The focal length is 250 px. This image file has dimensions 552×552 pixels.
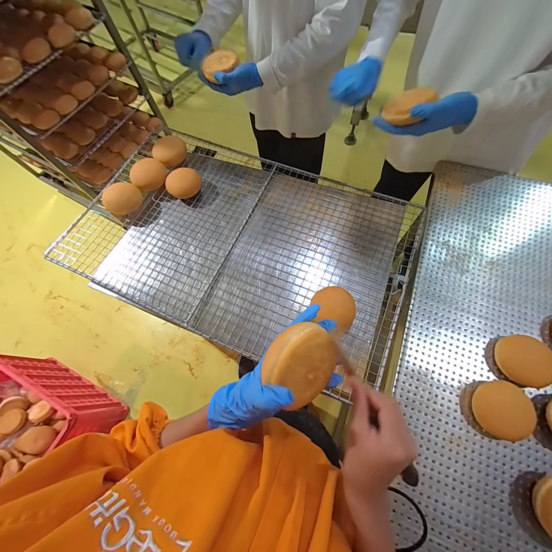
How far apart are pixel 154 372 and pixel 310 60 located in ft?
4.850

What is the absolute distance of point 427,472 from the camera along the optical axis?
453 millimetres

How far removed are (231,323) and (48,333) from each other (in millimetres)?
1496

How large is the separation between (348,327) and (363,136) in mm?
1991

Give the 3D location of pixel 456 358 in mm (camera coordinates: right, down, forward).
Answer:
(384, 175, 525)

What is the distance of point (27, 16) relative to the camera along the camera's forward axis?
900mm

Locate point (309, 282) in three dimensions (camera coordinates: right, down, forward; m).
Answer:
(0.082, 0.016, 0.610)

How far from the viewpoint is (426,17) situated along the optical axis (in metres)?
0.561

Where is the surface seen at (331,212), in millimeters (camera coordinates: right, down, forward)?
(153, -176, 684)

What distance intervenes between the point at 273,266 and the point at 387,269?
0.282 m

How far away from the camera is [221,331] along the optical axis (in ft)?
1.861

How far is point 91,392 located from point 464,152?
1.773 m

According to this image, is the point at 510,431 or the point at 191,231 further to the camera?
the point at 191,231

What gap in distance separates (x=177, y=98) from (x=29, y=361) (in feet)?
7.697

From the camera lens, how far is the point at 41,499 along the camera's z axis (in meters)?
0.189

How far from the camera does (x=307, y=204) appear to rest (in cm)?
69.9

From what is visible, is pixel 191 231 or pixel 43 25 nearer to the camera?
pixel 191 231

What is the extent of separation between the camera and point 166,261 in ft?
2.120

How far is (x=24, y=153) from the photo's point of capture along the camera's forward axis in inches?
58.50

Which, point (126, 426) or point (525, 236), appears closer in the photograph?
point (126, 426)

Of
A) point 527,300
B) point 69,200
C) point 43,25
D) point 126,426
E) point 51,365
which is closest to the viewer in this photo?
point 126,426

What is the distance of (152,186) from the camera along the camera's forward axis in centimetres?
72.4

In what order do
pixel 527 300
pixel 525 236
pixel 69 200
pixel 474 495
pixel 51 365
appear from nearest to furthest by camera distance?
pixel 474 495 → pixel 527 300 → pixel 525 236 → pixel 51 365 → pixel 69 200
